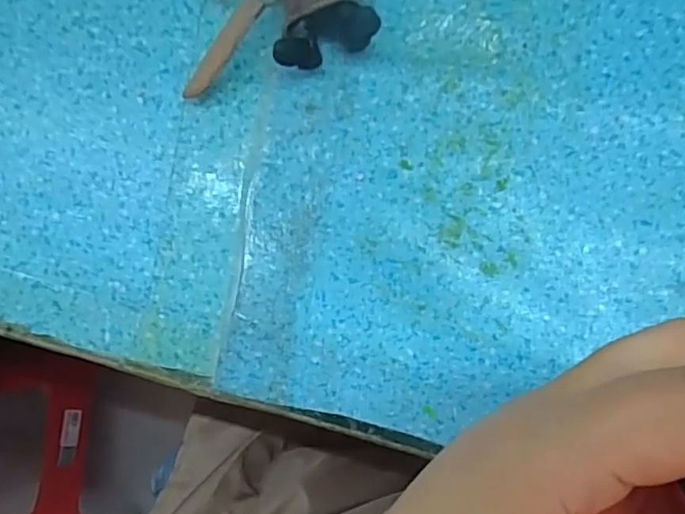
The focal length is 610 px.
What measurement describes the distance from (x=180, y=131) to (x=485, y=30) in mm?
123

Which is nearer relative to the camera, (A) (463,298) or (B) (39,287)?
(A) (463,298)

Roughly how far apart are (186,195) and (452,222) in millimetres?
104

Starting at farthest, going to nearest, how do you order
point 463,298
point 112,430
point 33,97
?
1. point 112,430
2. point 33,97
3. point 463,298

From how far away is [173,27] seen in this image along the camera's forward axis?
0.850 feet

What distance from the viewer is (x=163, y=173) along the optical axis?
0.250 meters

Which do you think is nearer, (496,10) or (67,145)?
(496,10)

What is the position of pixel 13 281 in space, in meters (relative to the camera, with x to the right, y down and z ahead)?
(-0.133, 0.011, 0.255)

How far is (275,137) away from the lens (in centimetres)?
24.1

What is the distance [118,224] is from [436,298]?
0.425 feet

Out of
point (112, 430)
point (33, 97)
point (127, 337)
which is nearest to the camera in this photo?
point (127, 337)

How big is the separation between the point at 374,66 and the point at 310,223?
0.209 feet

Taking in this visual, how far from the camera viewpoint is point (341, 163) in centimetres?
23.5

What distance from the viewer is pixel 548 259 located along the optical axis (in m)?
0.214

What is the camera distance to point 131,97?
257mm

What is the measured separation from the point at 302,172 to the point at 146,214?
6.4 cm

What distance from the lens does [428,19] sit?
23.8 centimetres

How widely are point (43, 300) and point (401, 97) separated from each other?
0.532ft

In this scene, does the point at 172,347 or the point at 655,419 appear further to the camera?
the point at 172,347

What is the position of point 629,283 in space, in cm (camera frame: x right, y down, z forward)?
(10.0, 0.9, 20.7)

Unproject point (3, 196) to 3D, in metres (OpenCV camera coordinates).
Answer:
(-0.138, -0.024, 0.263)

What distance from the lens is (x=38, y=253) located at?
0.837ft

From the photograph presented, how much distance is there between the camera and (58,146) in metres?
0.261
